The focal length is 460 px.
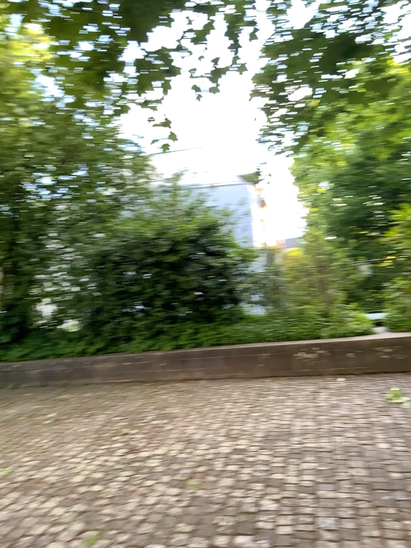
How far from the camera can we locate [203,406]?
4531mm

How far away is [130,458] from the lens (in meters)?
3.30

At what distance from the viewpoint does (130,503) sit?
8.71 ft

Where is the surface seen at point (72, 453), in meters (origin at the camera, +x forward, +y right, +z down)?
(3.46, -1.00, 1.41)

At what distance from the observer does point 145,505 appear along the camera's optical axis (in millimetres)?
2619

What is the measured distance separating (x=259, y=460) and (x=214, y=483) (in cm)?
42

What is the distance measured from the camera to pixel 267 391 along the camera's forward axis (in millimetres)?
4957

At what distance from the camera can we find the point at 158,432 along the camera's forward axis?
151 inches

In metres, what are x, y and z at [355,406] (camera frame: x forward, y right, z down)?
(4.08, 1.35, 1.24)

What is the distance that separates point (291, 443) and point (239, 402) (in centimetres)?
126

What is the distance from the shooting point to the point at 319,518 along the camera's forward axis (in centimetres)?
236

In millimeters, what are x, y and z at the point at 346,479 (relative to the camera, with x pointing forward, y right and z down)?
(2736, 851, 1266)

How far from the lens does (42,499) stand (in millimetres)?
2783

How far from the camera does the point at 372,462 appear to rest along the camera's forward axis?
2.92 meters
